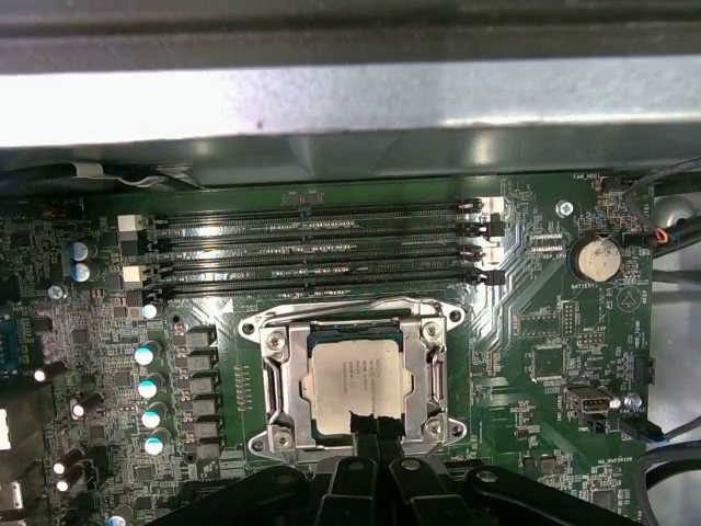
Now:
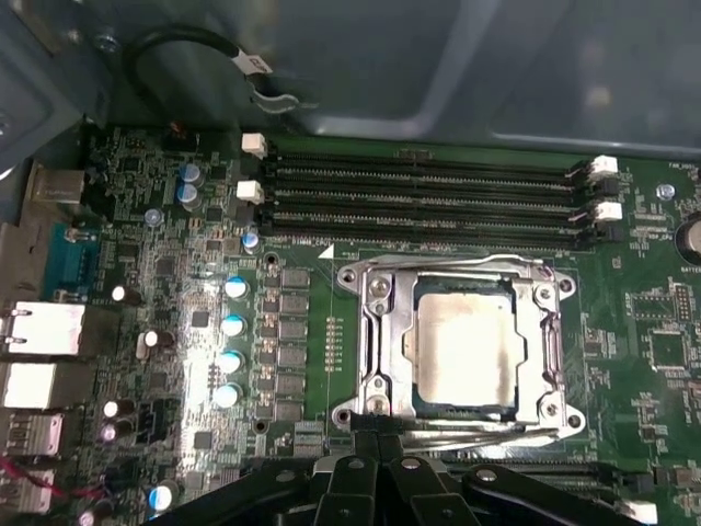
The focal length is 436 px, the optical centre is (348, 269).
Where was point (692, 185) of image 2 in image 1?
[595, 197]
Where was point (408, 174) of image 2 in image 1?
[295, 225]
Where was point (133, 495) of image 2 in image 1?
[97, 517]
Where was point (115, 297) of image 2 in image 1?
[38, 378]
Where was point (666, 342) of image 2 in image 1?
[548, 356]
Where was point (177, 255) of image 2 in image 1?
[89, 325]
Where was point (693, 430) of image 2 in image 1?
[563, 426]
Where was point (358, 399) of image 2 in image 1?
[267, 433]
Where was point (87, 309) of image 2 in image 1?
[9, 409]
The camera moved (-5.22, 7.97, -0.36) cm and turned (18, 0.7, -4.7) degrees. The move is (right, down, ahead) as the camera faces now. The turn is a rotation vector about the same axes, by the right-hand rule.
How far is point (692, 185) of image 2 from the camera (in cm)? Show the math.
In image 1: (595, 197)
Lens distortion: small
Without the rotation = (595, 197) rotated by (-18, -0.7, 4.7) degrees = (589, 355)
Disparity in y = 355 - 185 = 170 px
Pixels from centre = 355 - 269 = 86 px
Depth = (focal length * move down - pixels from centre * move ahead) / disparity = (436 * 7.97 - 86 * (-0.36)) / 170 = (3474.92 - (-30.96)) / 170 = 3505.88 / 170 = 20.6 cm
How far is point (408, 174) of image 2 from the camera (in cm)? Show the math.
In image 1: (295, 225)
Lens distortion: small
Without the rotation = (295, 225) rotated by (-18, -0.7, 4.7) degrees = (287, 359)
Disparity in y = 359 - 174 = 185 px
Pixels from centre = 359 - 269 = 90 px
Depth = (focal length * move down - pixels from centre * move ahead) / disparity = (436 * 7.97 - 90 * (-0.36)) / 185 = (3474.92 - (-32.4)) / 185 = 3507.32 / 185 = 19.0 cm
